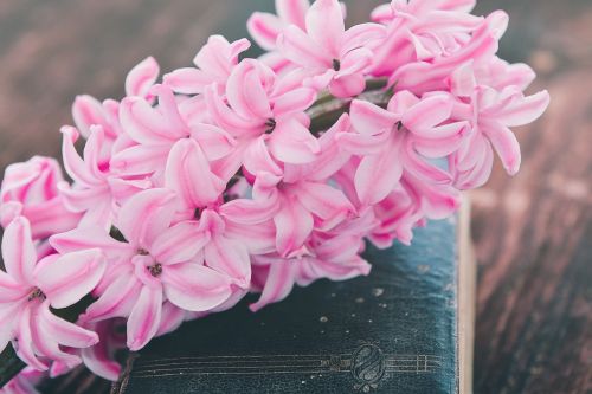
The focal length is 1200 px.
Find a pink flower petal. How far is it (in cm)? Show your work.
Pixel: (89, 241)
Opposite edges: (50, 238), (134, 251)
Span in pixels = sqrt((134 - 50)^2 + (251 - 238)^2) = 85 px
Physical span ≈ 1.7 cm
Depth = focal length * physical span / span in pixels = 1200 * 1.7 / 85 = 24.0 cm
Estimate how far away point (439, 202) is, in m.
0.251
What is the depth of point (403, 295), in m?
0.279
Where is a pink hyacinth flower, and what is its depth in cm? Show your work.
Pixel: (149, 265)
Opposite edges: (76, 230), (206, 310)
Span in pixels = sqrt((206 - 76)^2 + (310 - 230)^2) = 153 px
Physical span ≈ 3.0 cm
Depth = focal length * physical span / span in pixels = 1200 * 3.0 / 153 = 23.5 cm
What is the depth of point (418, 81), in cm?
24.0
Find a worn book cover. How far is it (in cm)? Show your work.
Pixel: (336, 330)
Opposite edges: (113, 387), (471, 298)
Span in pixels = sqrt((471 - 113)^2 + (387 - 298)^2) = 369 px
Physical span ≈ 8.2 cm
Depth = focal length * physical span / span in pixels = 1200 * 8.2 / 369 = 26.7 cm
